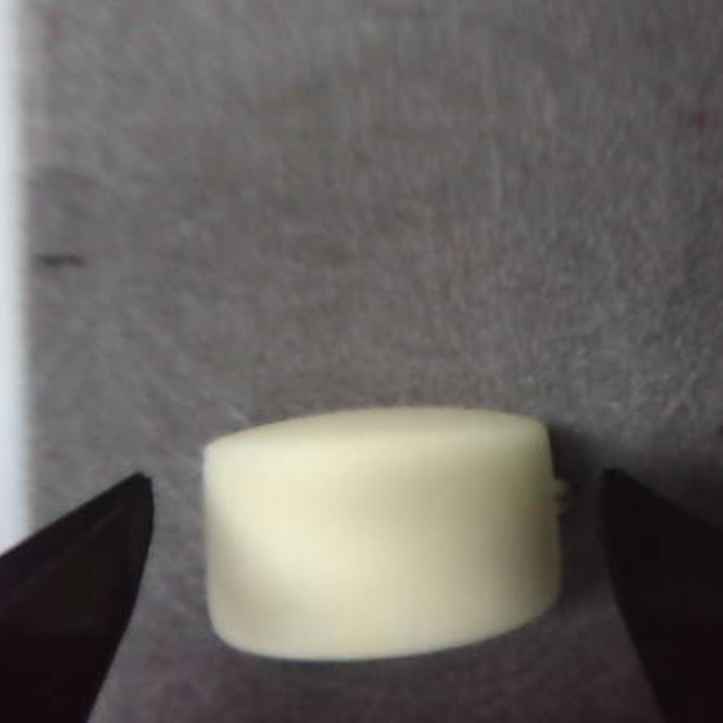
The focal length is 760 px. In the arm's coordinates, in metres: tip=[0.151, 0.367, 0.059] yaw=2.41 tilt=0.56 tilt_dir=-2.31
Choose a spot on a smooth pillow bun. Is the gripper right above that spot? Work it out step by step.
Smooth pillow bun: pixel (379, 529)
Where the gripper would land: (382, 498)
Error right in the image ≈ -0.001 m
Error up in the image ≈ -0.005 m
Image right, in the arm's axes = (cos(yaw), sin(yaw)) = (cos(2.41), sin(2.41)) = (-0.744, 0.668)
Image up, in the arm's axes = (-sin(yaw), cos(yaw)) = (-0.668, -0.744)
Move = error right × image right + error up × image up = -0.001 × (-0.744, 0.668) + (-0.005) × (-0.668, -0.744) = (0.004, 0.003) m
Target = tip + move = (0.151, 0.367) + (0.004, 0.003) = (0.155, 0.370) m
Length of the move = √(0.004² + 0.003²) = 0.005 m
Lined up (within 0.02 m)? 0.005 < 0.02, so yes
